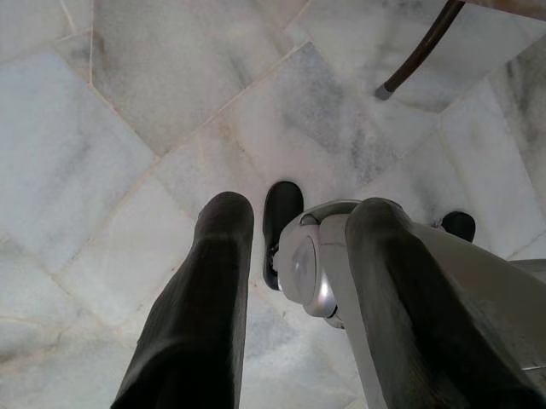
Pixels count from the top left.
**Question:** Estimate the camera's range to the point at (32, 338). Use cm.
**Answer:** ~62.9 cm

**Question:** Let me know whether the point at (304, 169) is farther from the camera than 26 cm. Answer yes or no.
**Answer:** Yes

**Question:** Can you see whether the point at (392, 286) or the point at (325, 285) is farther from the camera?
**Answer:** The point at (325, 285)

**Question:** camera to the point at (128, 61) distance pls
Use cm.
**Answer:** ~58.3 cm

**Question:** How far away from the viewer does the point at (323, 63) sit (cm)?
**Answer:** ~60.2 cm

